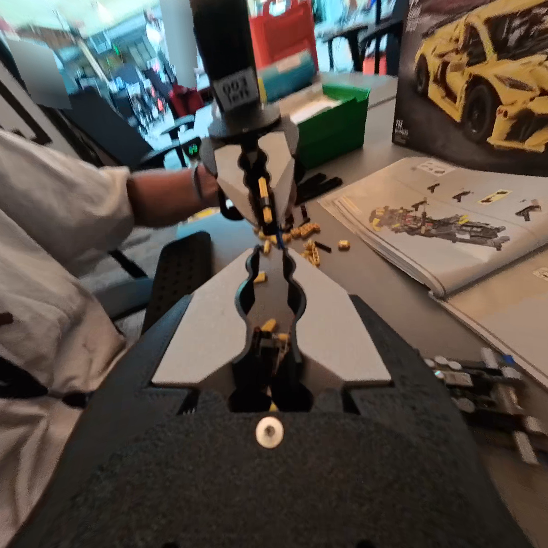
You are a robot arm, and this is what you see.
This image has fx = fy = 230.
Q1. what is distance of the point at (377, 49) to the camera
(in centimetres)
A1. It's roughly 219.9 centimeters from the lens.

Q2. In this image, which is closer: the point at (493, 471) or the point at (464, 314)?
A2. The point at (493, 471) is nearer.

Q3. So which is further, the point at (12, 490) or the point at (425, 105)?
A3. The farther one is the point at (425, 105).

Q4. whats closer to the camera the point at (118, 151) or the point at (216, 37)
A4. the point at (216, 37)

Q5. Estimate the real-world distance between the point at (377, 49) and the point at (12, 490). (in centimetres)
A5. They're about 329.6 centimeters apart.

